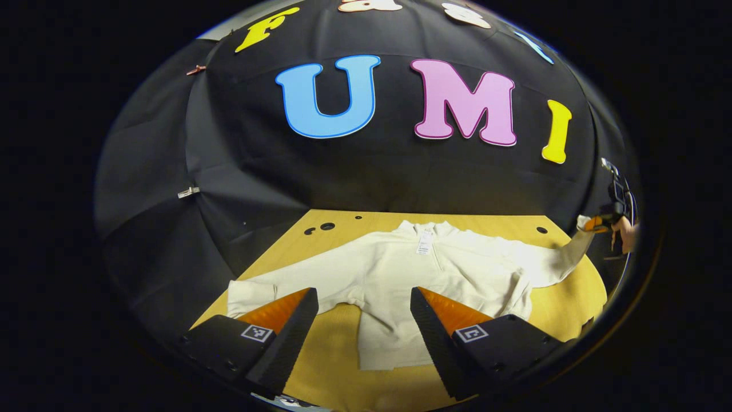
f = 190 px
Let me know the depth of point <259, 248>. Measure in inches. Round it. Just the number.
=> 28
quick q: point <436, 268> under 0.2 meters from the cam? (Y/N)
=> N.
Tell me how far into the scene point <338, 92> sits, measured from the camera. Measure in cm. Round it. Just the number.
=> 42
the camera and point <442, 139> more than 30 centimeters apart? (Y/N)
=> Y.
